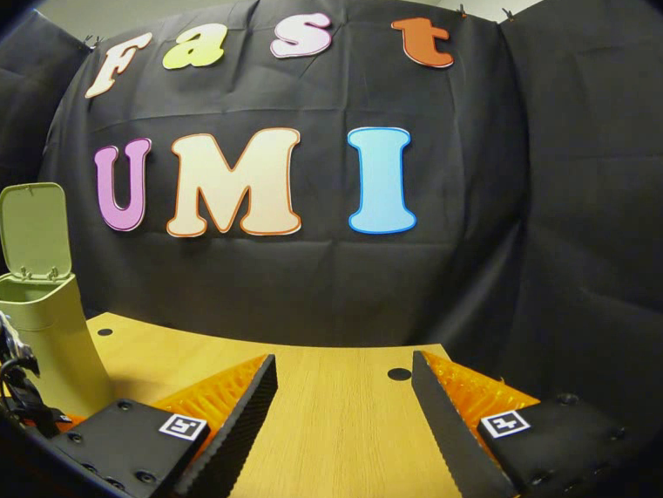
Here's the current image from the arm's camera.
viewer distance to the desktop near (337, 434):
38.5 cm
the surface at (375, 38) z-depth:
63.6 cm
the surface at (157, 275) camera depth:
72.0 cm
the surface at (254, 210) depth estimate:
69.0 cm
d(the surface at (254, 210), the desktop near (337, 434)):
60.2 cm
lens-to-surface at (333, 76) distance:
65.3 cm
